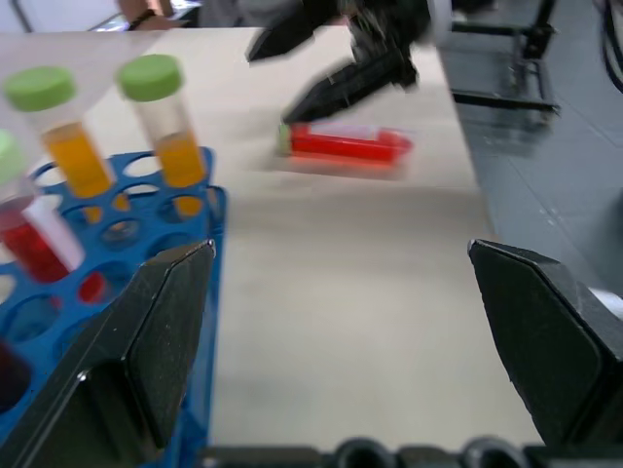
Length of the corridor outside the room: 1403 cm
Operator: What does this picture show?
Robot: A close-up view from a gripper shows a pale tabletop with a blue rack of capped tubes and a red tube lying near another dark gripper.
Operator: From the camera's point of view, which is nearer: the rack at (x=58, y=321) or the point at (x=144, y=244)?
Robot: The rack at (x=58, y=321)
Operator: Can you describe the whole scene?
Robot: Two black gripper fingers frame a pale table, with a blue rack on the left holding tubes of orange and red contents, some with green caps. Farther back, a red tube lies on the table beneath another dark gripper. A grey floor and a black metal stand or frame are visible at the upper right.
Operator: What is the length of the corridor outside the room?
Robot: The corridor outside the room is 1403 cm long.
